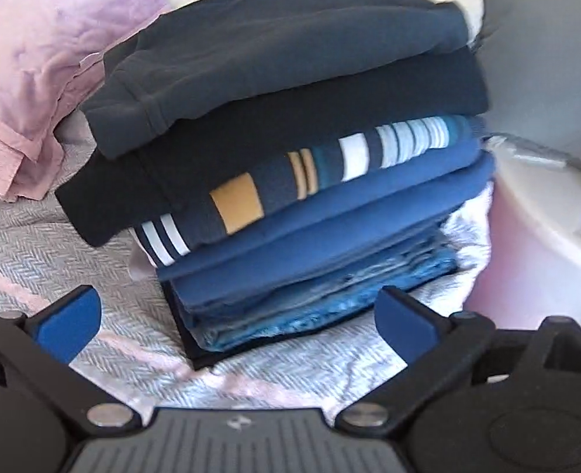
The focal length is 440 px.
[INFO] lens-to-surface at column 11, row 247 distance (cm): 56
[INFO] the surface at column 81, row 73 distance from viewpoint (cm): 65
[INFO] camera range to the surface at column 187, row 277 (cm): 36
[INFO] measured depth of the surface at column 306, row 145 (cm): 31
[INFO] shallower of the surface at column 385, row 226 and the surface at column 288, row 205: surface at column 288, row 205
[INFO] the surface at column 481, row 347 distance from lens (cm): 9
